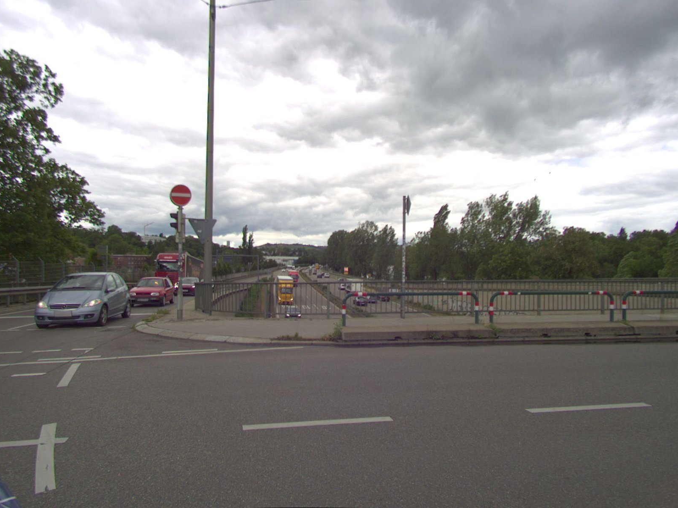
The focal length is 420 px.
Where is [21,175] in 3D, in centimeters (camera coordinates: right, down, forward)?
(-1790, -434, 2258)

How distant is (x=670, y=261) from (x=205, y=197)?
45.8 metres

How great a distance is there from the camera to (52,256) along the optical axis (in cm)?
2558

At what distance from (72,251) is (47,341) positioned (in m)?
26.9

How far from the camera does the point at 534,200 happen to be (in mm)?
78275

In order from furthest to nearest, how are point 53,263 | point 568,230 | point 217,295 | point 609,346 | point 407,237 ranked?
point 568,230 > point 53,263 > point 217,295 > point 407,237 > point 609,346

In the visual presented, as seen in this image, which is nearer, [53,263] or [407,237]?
[407,237]

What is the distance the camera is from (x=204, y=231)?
12429 mm

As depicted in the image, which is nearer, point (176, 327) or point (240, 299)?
point (176, 327)

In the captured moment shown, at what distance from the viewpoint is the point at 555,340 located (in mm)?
9236

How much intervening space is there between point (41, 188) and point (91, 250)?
1473cm

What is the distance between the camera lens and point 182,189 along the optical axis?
12.0 metres

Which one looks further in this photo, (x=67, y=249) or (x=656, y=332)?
(x=67, y=249)

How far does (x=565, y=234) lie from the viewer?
2202 inches

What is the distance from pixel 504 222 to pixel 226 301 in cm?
7017

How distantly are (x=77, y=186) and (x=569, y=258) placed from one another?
178 feet

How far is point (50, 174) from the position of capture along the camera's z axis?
28030 mm

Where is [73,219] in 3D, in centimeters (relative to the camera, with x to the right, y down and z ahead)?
(-1844, -237, 2804)

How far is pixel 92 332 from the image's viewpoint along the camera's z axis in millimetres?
10721

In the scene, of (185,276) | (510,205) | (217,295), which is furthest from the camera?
(510,205)

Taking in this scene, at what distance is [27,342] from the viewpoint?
874cm

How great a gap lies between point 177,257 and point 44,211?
18.0 meters

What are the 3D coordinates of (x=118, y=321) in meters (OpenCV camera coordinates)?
(-7.36, 2.18, 13.63)
